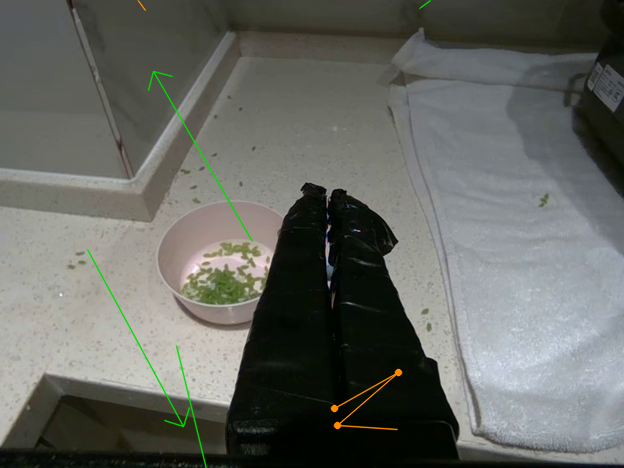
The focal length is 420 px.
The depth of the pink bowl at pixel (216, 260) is 402 millimeters.
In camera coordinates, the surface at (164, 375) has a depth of 324 millimeters.
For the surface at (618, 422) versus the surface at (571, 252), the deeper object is the surface at (571, 252).
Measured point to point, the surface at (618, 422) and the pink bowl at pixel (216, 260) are 334 millimeters apart.
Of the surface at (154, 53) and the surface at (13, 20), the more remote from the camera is the surface at (154, 53).
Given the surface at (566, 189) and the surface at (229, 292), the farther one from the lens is the surface at (566, 189).
